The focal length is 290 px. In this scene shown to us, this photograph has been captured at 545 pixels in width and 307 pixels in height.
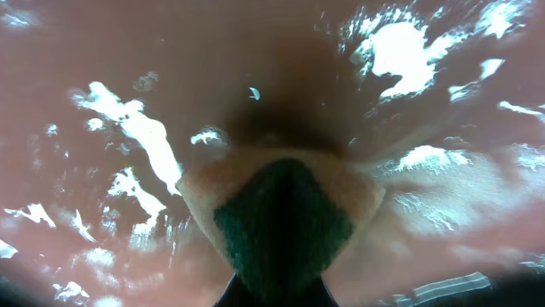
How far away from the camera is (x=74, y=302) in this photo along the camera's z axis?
0.428ft

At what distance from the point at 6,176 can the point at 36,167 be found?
0.039 feet

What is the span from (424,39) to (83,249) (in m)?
0.137

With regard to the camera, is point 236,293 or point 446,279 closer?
point 236,293

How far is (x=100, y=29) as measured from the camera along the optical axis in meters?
0.072

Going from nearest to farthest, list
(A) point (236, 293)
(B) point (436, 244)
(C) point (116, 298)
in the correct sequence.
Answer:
(A) point (236, 293) < (B) point (436, 244) < (C) point (116, 298)

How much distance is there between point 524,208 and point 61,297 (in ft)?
0.620

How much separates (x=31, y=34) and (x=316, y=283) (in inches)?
3.67

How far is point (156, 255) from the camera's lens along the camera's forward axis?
11.3cm

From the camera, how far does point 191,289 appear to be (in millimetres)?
124

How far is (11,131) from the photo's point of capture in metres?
0.087

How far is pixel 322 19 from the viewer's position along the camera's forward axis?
68 millimetres

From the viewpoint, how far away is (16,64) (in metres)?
0.077

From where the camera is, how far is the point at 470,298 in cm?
12.1

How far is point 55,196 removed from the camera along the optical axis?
0.099 metres

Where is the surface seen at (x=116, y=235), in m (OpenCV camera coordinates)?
(-0.059, 0.031, 0.108)

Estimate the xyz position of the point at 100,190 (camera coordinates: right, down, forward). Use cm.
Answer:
(-5.8, 1.3, 9.8)

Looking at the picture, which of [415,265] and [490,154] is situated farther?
[415,265]

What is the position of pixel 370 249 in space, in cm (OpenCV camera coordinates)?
(3.6, 3.6, 10.7)

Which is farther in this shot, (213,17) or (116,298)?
(116,298)

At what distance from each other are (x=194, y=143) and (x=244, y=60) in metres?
0.029

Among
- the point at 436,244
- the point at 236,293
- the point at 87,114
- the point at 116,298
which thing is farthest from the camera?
the point at 116,298
